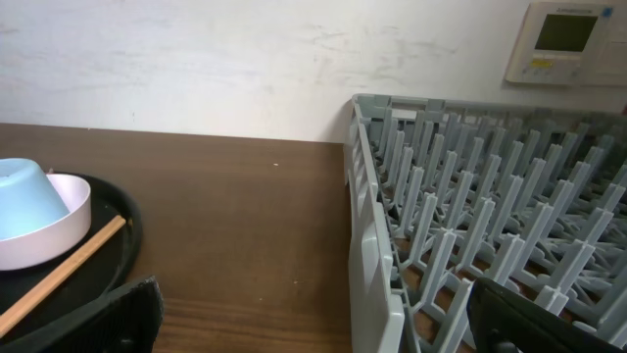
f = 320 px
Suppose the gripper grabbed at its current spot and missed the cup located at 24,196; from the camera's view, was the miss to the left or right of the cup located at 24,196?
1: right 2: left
1
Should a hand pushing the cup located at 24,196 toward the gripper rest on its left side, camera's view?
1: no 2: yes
2
